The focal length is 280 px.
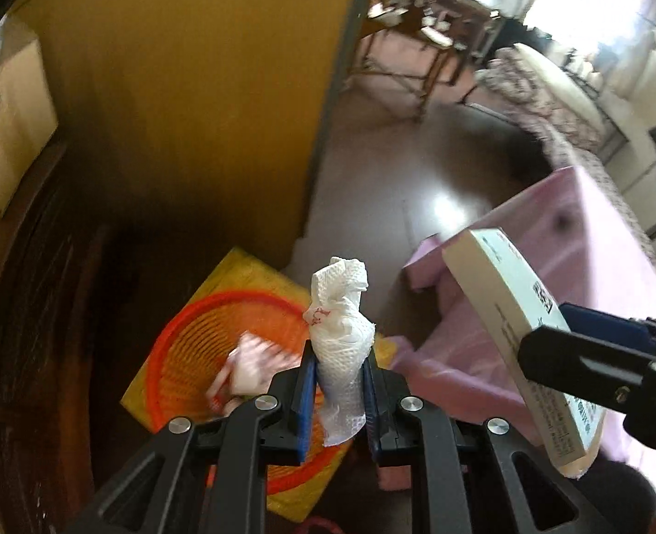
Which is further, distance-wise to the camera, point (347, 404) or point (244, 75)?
point (244, 75)

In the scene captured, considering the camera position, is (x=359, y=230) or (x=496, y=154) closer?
(x=359, y=230)

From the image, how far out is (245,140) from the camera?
385 mm

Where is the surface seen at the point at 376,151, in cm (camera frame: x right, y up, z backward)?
(18.3, 44.3, -101.6)

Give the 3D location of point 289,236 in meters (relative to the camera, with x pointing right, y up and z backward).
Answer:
(-0.084, 0.065, -0.612)

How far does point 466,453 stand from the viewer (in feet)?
0.199

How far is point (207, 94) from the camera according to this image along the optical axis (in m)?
0.304

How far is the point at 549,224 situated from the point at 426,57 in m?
2.414

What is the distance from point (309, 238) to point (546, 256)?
1.892 ft

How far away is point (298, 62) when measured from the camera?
281mm

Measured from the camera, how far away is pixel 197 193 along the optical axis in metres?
0.474

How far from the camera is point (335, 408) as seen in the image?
0.356 feet

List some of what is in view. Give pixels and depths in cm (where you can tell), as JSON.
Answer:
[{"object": "medicine box", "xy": [519, 333], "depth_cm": 8.9}, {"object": "pink cloth", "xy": [569, 259], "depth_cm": 25.9}, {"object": "yellow bag", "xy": [242, 263], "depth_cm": 51.1}, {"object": "crumpled white paper towel", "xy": [341, 328], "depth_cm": 11.4}, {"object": "tall yellow-brown cabinet", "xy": [191, 92], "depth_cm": 29.6}, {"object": "orange mesh basket", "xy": [191, 338]}]

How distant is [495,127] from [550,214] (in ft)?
4.862

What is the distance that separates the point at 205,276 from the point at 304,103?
0.473 meters

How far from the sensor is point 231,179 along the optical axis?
17.82 inches

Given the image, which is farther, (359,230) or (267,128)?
(359,230)

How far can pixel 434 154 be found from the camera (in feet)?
3.599
